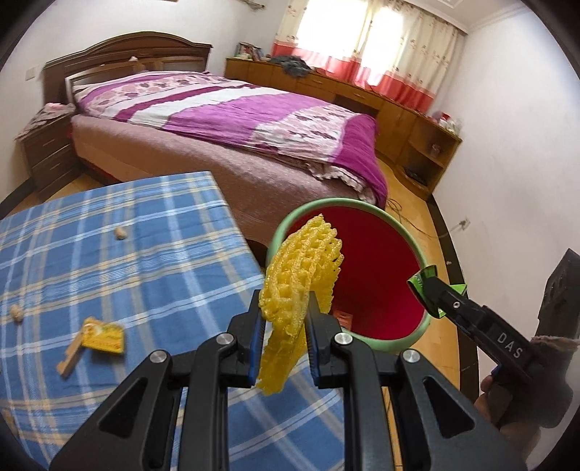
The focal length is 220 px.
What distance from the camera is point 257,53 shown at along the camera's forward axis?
2.432 meters

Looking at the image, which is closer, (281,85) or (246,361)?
(246,361)

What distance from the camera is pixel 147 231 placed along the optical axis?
0.254 metres

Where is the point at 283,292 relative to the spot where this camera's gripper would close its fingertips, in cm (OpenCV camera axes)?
(-0.1, -1.0, -3.0)

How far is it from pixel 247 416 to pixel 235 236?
0.707ft

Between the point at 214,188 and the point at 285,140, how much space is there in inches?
16.19

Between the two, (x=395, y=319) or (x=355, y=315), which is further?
(x=355, y=315)

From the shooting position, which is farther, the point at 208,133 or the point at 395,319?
the point at 208,133

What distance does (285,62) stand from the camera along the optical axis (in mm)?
2248

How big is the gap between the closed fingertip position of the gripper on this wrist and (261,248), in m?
0.655

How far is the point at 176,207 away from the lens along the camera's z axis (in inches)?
11.87

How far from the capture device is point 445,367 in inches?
30.07

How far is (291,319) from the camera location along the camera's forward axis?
9.5cm

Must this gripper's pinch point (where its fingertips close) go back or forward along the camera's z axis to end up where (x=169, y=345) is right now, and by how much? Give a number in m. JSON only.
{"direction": "forward", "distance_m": 0.038}

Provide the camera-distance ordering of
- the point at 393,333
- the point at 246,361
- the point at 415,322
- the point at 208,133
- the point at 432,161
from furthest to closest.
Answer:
the point at 432,161
the point at 208,133
the point at 393,333
the point at 415,322
the point at 246,361

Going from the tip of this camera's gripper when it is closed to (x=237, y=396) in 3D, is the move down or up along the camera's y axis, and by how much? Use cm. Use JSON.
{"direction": "down", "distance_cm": 10.0}

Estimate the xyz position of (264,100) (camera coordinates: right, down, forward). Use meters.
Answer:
(-0.153, -0.912, 1.251)

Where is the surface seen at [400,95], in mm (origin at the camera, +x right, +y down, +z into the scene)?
(1546, -1965, 2282)

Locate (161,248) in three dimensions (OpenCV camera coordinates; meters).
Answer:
(-0.154, 0.011, 0.243)

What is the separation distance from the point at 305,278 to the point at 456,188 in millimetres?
2046

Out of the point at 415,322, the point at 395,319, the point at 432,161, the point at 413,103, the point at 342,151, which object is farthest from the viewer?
the point at 413,103

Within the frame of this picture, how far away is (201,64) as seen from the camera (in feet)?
6.387

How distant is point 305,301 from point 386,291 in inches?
12.71

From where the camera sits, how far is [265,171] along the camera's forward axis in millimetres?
660

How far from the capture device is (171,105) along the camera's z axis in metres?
0.886

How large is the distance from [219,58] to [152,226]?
330.2 centimetres

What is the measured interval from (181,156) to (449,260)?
1.733 metres
